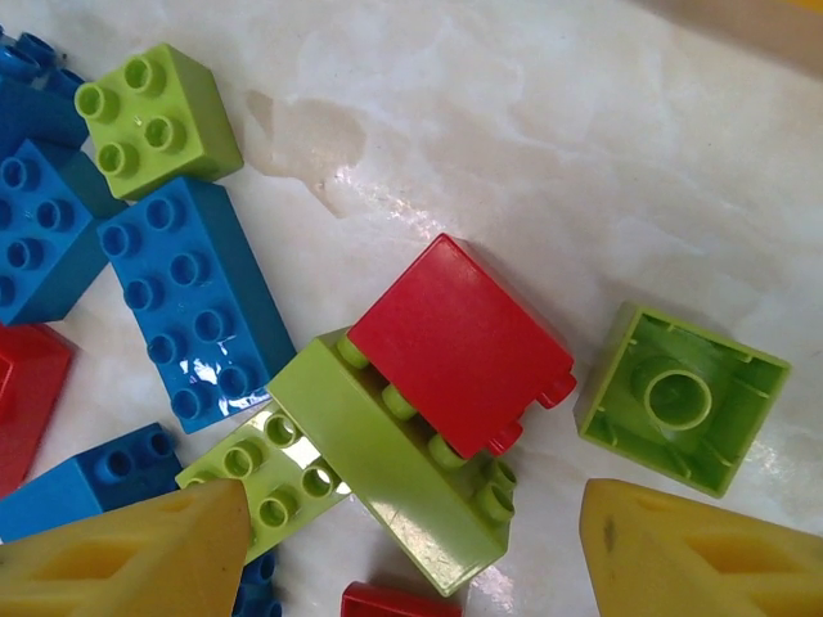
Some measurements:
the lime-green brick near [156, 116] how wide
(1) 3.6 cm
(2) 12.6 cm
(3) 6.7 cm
(1) 3.6 cm
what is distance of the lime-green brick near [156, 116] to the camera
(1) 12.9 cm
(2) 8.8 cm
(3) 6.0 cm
(1) 12.9 cm
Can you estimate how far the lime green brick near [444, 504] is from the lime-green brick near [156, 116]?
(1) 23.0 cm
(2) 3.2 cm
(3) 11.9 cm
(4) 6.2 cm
(3) 11.9 cm
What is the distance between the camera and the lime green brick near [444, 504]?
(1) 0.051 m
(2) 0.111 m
(2) 0.111 m
